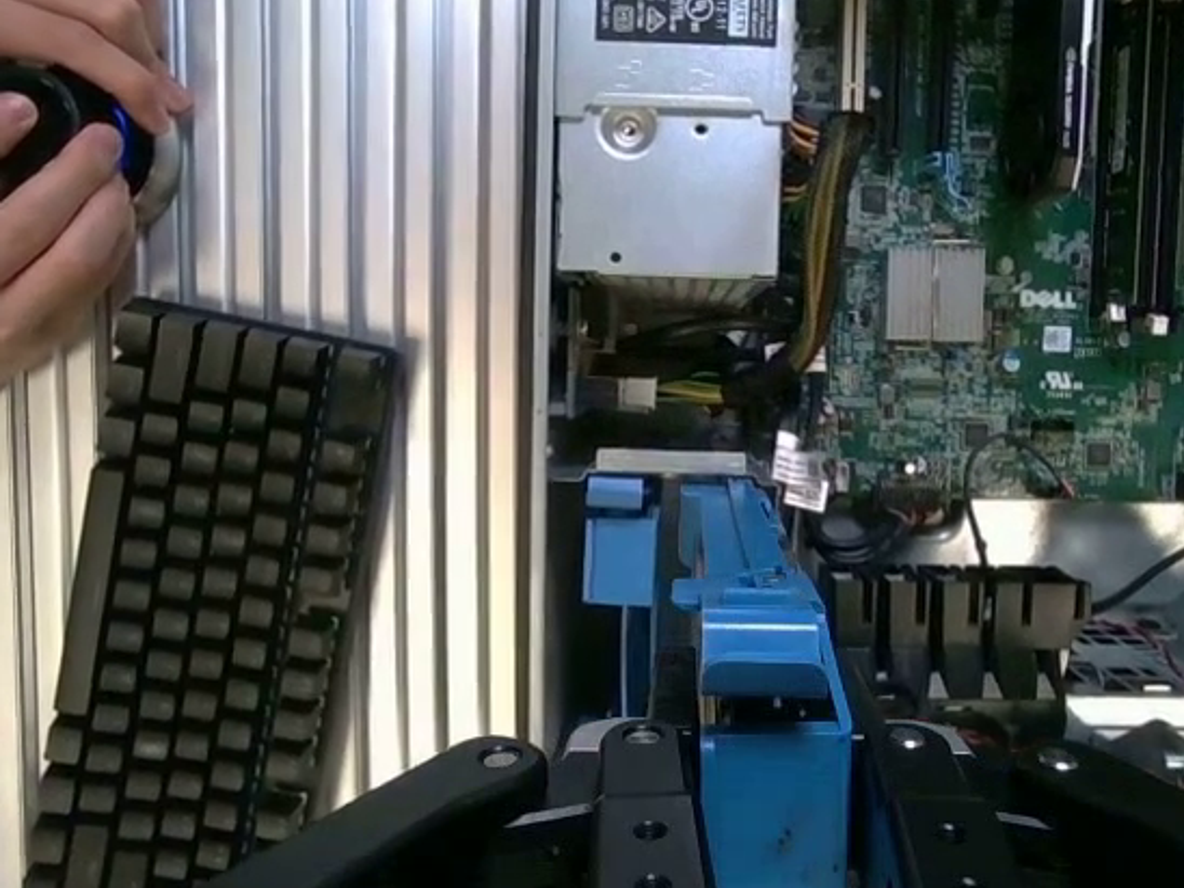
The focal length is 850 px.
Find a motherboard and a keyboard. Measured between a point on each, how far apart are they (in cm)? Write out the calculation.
Motherboard: pixel (1115, 234), depth: about 37.3 cm
Keyboard: pixel (232, 498), depth: about 37.6 cm
Offset in the image plane: about 40.9 cm
Depth offset = 37.6 - 37.3 = 0.3 cm
Straight-line distance = sqrt(offset in the image plane^2 + depth offset^2) = sqrt(40.9^2 + 0.3^2) = 40.9 cm
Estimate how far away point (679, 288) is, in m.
0.273
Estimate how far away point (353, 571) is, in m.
0.393
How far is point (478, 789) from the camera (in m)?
0.094
